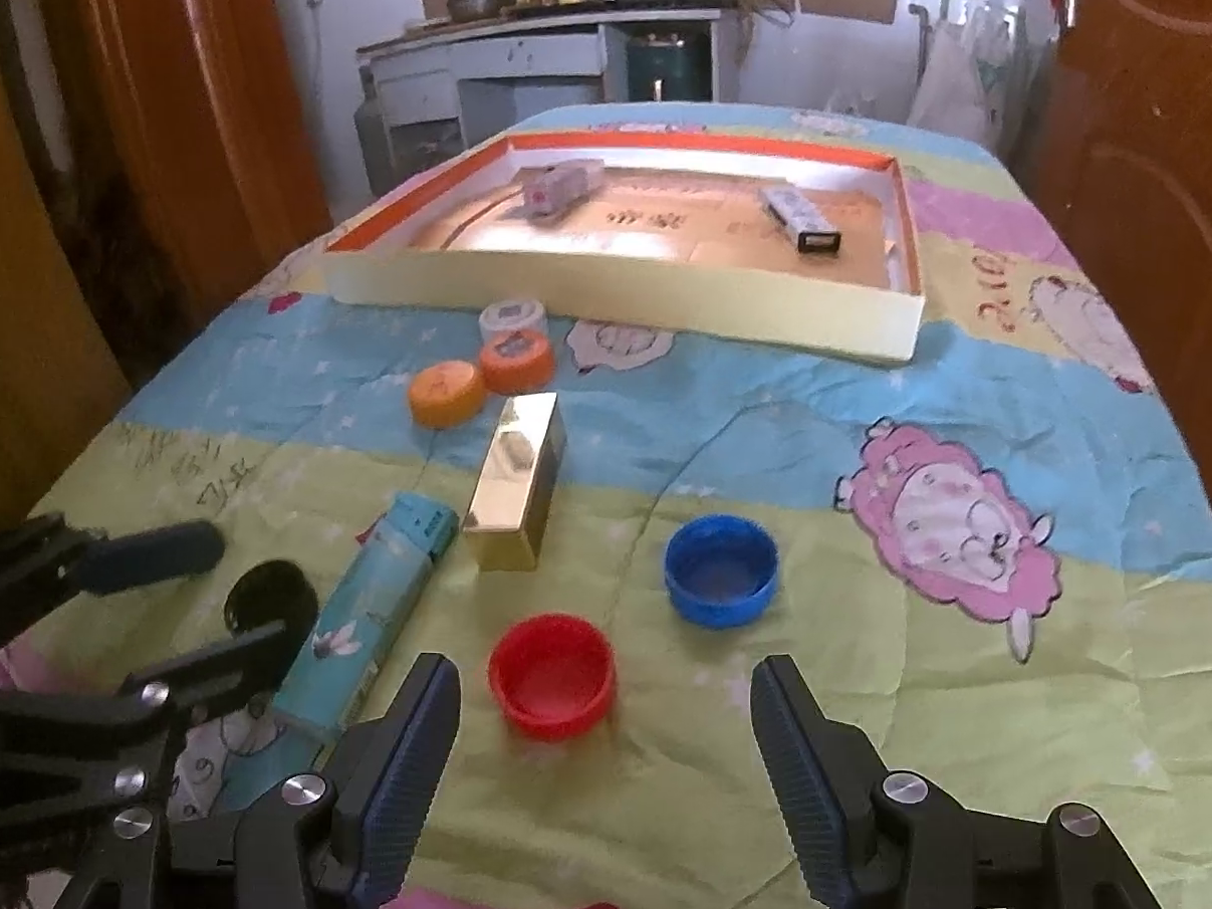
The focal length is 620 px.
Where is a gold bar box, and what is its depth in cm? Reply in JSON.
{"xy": [507, 517], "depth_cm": 16.9}
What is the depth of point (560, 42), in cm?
141.9
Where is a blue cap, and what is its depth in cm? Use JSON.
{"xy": [719, 558], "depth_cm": 16.9}
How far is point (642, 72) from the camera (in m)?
1.53
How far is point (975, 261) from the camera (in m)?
0.30
